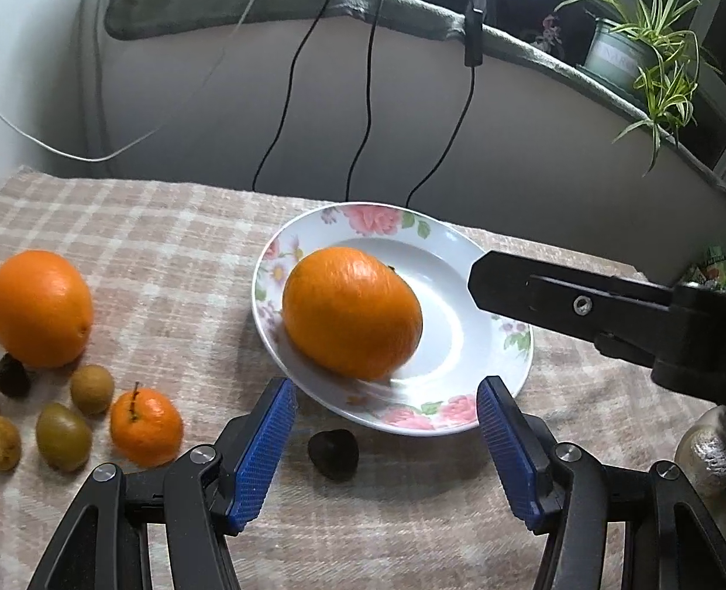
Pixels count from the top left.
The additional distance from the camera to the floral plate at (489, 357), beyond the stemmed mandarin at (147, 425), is 84 millimeters.
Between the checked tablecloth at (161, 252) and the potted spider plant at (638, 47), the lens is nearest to the checked tablecloth.
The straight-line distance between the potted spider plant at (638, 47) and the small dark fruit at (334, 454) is 621 millimeters.
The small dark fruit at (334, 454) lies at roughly 158 millimeters from the camera.
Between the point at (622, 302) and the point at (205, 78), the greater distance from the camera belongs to the point at (205, 78).
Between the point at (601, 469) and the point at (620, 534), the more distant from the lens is the point at (620, 534).
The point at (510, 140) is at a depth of 405 millimeters.
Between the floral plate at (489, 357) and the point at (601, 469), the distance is 153 millimeters.
